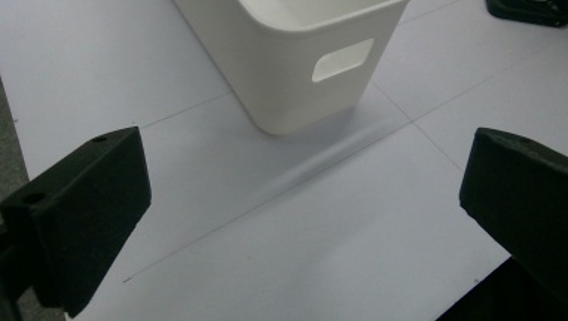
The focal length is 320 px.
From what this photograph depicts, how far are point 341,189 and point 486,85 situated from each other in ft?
0.556

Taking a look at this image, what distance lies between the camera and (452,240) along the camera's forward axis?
19.8 cm

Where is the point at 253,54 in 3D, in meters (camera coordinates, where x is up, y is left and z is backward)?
(0.056, 0.016, -0.171)

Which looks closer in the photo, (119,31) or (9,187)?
(119,31)

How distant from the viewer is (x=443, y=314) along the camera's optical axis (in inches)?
6.87

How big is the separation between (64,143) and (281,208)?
0.151 meters

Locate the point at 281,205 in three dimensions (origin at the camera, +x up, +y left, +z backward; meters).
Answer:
(-0.028, 0.001, -0.202)

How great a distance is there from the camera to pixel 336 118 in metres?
0.242

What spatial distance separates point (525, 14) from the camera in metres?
0.316

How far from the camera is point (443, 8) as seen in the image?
327 millimetres

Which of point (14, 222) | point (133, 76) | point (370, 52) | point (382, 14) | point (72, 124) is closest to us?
point (14, 222)

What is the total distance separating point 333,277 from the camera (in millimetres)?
181

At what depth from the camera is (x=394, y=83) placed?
0.266 meters

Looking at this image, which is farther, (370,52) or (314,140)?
(314,140)

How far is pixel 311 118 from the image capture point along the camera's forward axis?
8.87 inches

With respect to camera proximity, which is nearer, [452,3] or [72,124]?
[72,124]

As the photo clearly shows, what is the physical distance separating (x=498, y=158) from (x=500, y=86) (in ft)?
0.817

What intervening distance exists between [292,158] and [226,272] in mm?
85

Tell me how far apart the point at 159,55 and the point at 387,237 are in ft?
0.726

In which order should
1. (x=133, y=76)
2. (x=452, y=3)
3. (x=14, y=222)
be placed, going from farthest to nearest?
(x=452, y=3) → (x=133, y=76) → (x=14, y=222)

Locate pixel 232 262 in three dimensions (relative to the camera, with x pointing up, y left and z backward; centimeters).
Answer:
(-5.8, 2.9, -18.2)

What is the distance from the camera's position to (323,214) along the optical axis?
7.90 inches

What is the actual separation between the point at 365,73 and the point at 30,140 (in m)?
0.225
